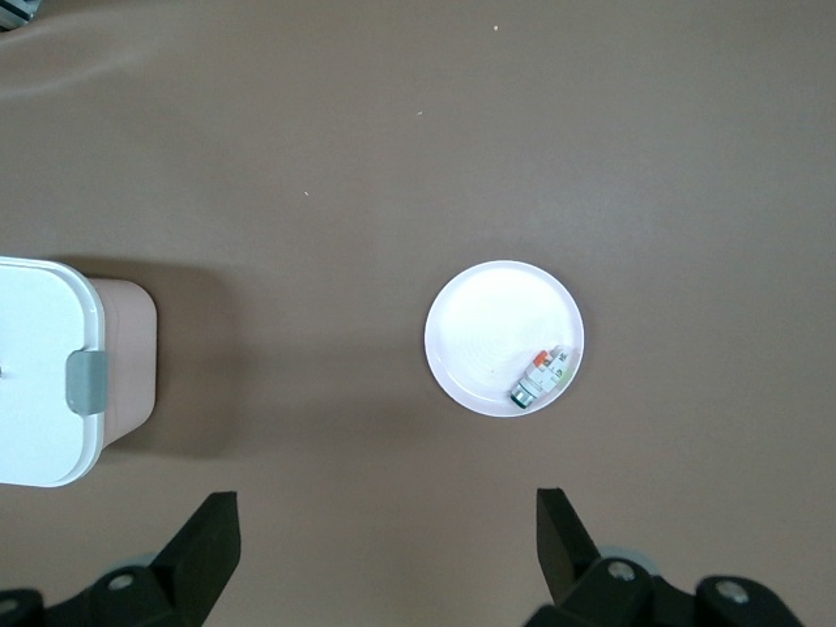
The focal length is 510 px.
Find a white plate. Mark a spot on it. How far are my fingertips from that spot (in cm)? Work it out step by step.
Where the fingertips would meet: pixel (387, 499), depth ≈ 16.4 cm
White plate: pixel (503, 312), depth ≈ 60.2 cm
Forward = object depth − fingertip depth = 60.2 − 16.4 = 43.8 cm
Right of the fingertips ≈ 10.9 cm
Down from the fingertips ≈ -6.3 cm
Straight-line distance = √(forward² + right² + down²) = √(43.8² + 10.9² + (-6.3)²) = 45.6 cm
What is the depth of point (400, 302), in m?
0.620
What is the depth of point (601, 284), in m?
0.590
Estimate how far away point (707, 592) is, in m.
0.096
